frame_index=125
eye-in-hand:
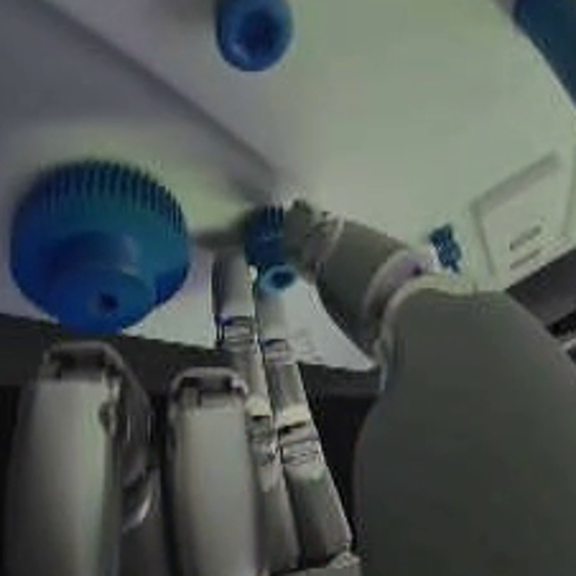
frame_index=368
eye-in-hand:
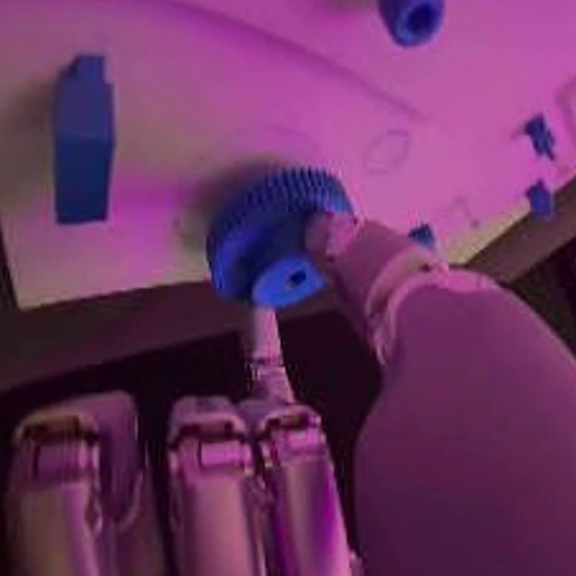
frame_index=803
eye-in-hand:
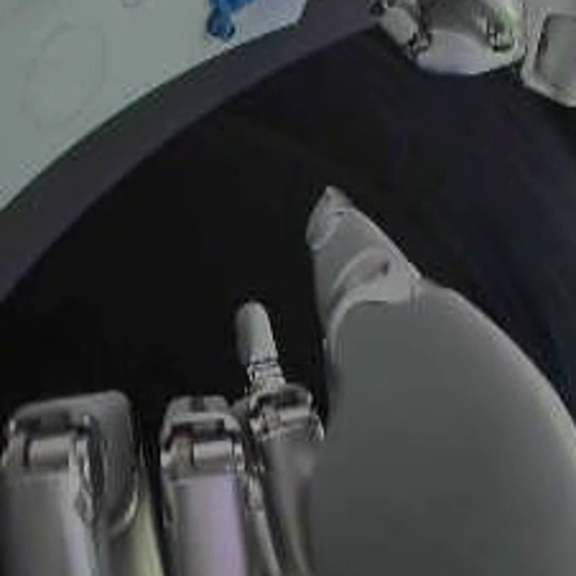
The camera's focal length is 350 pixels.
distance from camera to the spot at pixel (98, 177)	32.1 centimeters
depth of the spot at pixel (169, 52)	27.8 centimeters
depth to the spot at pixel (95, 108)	24.6 centimeters
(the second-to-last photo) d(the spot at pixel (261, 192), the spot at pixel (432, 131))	8.3 centimeters
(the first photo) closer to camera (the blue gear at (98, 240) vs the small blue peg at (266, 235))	the blue gear
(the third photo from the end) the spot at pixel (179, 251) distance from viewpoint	12.0 centimeters
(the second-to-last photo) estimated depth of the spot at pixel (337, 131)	12.9 centimeters
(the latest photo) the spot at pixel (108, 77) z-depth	23.6 centimeters
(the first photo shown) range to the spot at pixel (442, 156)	12.9 centimeters
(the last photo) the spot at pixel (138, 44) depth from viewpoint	24.1 centimeters
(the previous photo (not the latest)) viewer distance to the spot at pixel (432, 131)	14.7 centimeters
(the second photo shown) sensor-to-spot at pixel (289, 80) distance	10.3 centimeters
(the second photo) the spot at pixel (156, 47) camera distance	7.8 centimeters
